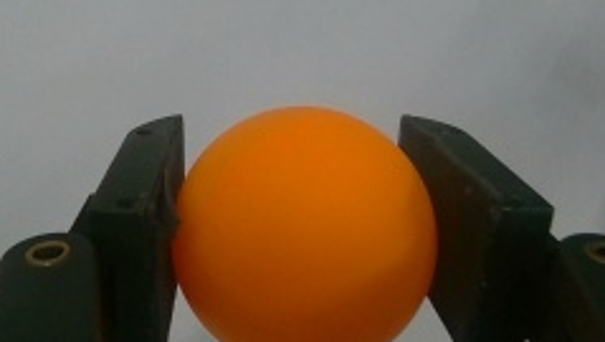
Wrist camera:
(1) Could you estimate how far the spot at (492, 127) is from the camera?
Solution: It's 24.4 centimeters away.
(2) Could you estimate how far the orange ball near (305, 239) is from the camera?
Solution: It's 8.1 centimeters away.
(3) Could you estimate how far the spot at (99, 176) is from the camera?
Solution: It's 18.0 centimeters away.
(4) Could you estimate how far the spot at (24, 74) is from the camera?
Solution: It's 18.4 centimeters away.
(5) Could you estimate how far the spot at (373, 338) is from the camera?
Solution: It's 8.7 centimeters away.
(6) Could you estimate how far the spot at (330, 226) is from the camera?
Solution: It's 8.2 centimeters away.
